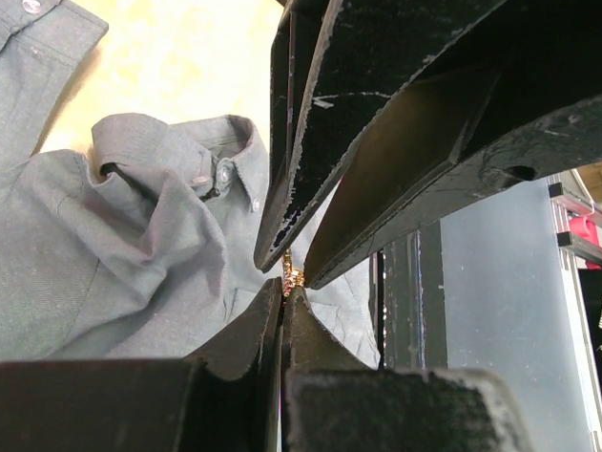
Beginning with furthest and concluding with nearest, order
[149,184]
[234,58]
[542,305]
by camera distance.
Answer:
1. [542,305]
2. [234,58]
3. [149,184]

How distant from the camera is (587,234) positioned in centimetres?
85.1

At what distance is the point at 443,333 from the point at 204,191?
370 millimetres

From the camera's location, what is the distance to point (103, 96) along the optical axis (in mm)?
317

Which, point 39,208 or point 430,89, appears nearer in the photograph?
point 430,89

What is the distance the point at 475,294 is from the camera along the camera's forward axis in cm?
54.4

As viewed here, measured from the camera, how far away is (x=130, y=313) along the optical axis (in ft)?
0.77

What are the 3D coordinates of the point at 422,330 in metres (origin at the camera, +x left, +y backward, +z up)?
(-0.152, -0.461, -0.130)

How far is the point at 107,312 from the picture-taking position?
0.745 feet

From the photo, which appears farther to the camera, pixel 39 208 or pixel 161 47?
pixel 161 47

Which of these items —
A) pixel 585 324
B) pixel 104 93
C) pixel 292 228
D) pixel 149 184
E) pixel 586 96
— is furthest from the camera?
pixel 585 324

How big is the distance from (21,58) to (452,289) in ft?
1.73

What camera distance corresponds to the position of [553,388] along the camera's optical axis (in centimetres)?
60.8

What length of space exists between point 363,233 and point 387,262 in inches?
14.45

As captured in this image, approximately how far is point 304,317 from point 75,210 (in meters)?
0.19

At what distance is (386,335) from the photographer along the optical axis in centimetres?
43.0

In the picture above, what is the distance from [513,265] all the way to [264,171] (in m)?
0.51

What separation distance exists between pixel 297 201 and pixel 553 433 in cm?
70.5

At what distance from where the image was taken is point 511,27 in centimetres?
7.5

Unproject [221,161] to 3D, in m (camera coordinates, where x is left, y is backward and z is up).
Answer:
(0.060, -0.284, 0.049)

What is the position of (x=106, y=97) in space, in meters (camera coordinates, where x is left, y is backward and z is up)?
(0.166, -0.318, 0.109)

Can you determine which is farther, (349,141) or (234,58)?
(234,58)

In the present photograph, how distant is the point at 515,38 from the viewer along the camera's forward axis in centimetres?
7.6
